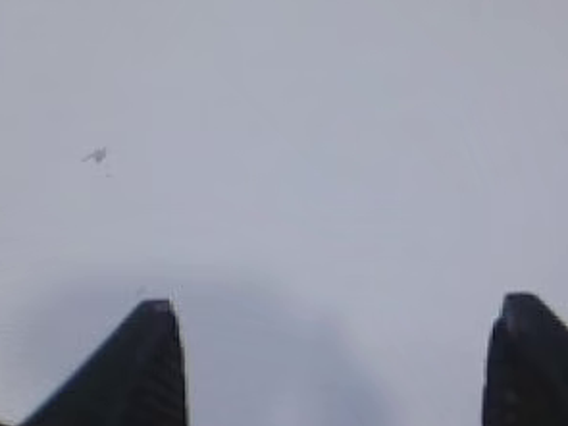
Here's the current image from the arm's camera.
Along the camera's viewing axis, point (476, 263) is 33.3 cm out.
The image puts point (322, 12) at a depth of 37.6 cm.
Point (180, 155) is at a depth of 35.0 cm.
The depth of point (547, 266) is 33.2 cm.
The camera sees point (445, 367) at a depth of 31.9 cm.
